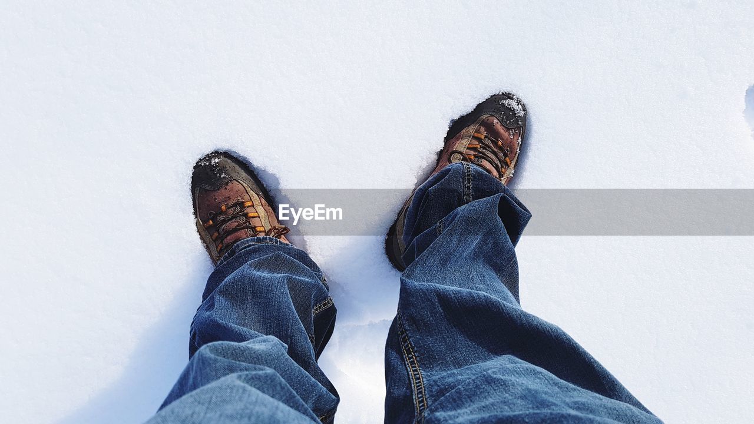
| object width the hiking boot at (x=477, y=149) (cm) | 10.9 |
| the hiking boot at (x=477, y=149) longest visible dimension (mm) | 280 |
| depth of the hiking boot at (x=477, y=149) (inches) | 27.3 |
